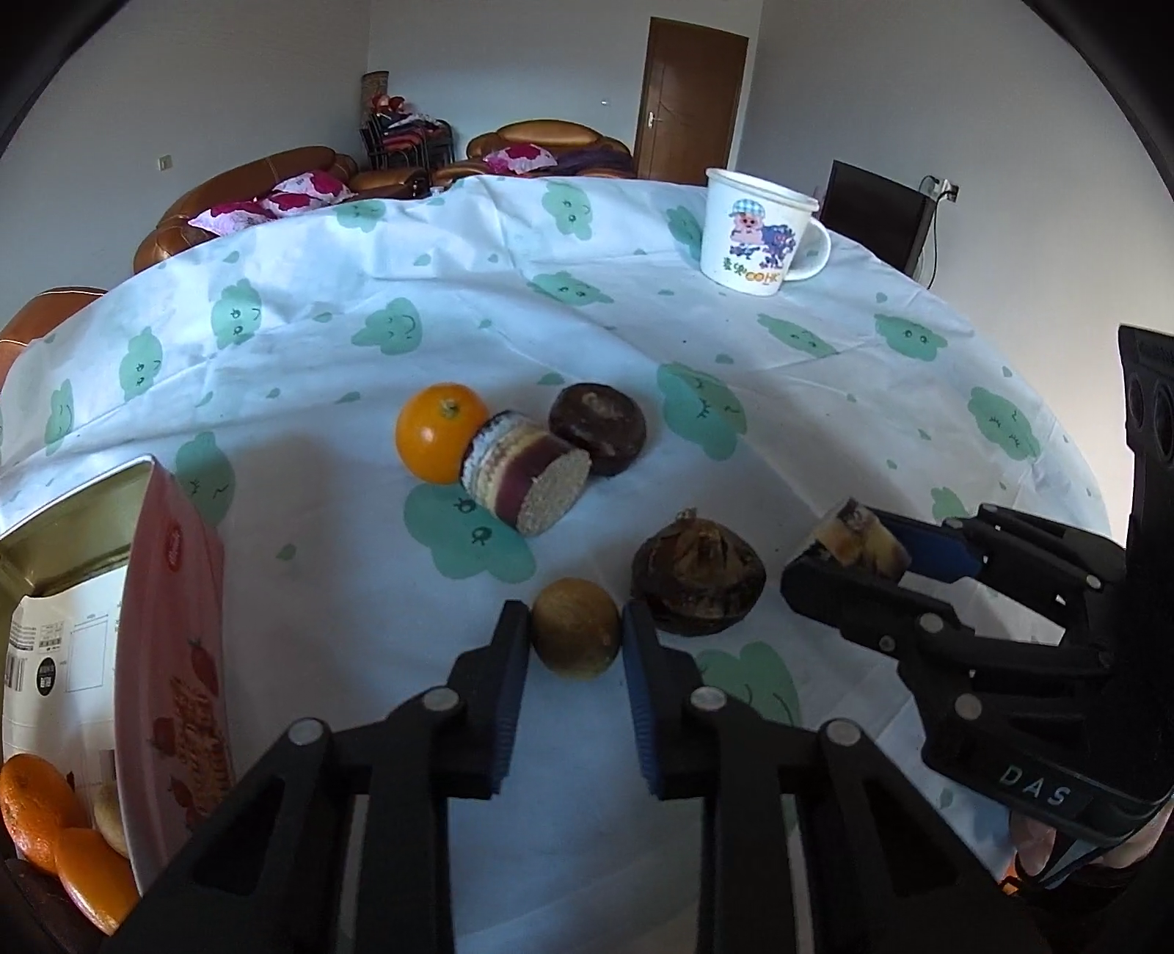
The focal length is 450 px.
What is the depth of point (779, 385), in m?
0.23
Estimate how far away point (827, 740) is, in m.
0.06
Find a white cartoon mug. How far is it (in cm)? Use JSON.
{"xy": [764, 240], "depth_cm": 28.9}
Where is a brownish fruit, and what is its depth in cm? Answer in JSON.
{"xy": [572, 617], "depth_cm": 11.0}
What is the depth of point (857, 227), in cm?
127.9
